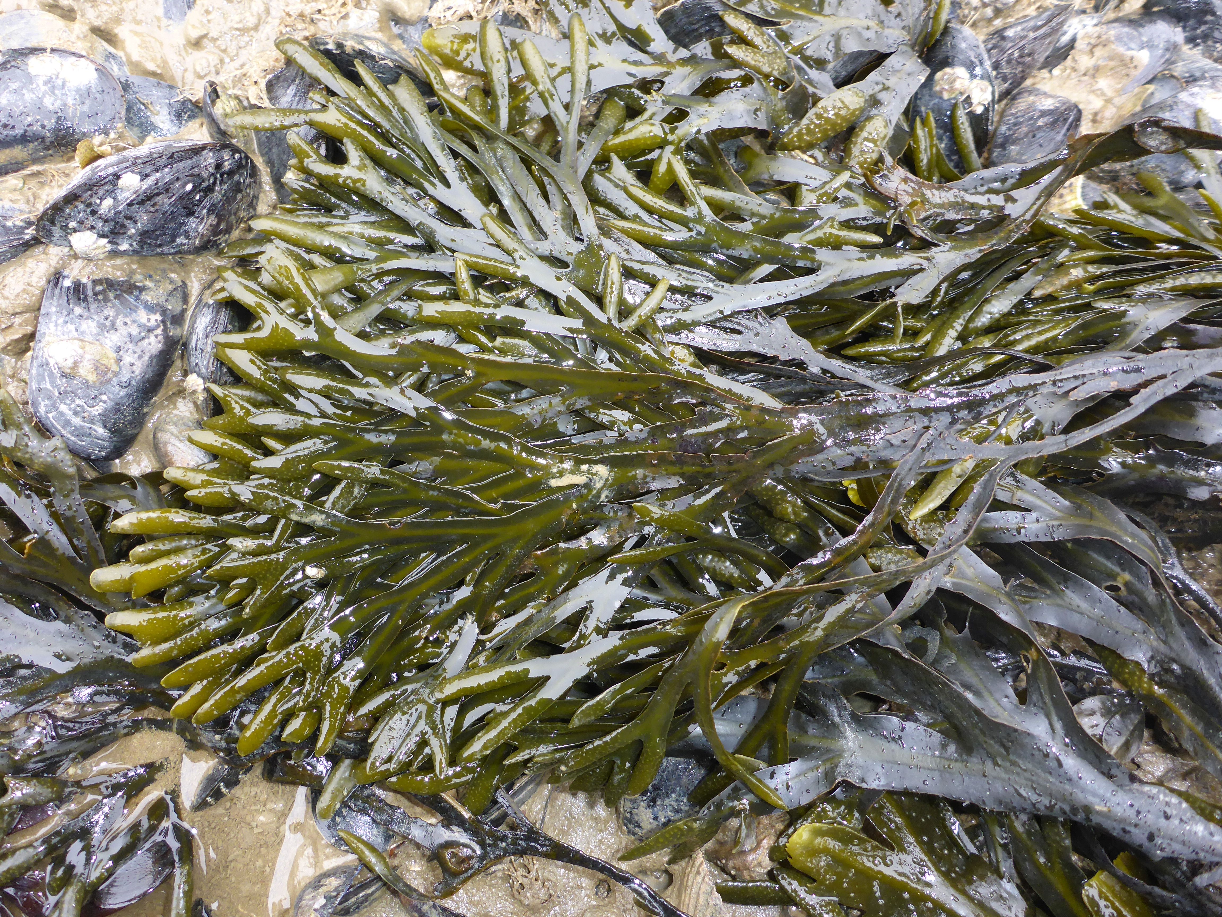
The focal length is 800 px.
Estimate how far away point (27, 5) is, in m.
0.22
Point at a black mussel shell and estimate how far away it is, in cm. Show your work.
Position in the image: (158, 199)
Edges: (38, 219), (258, 182)
Size in pixels = sqrt((258 - 38)^2 + (219 - 182)^2) = 223 px
True size ≈ 5.8 cm
Depth = focal length * true size / size in pixels = 800 * 5.8 / 223 = 20.8 cm
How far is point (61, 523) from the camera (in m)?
0.20
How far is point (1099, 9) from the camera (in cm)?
23.0
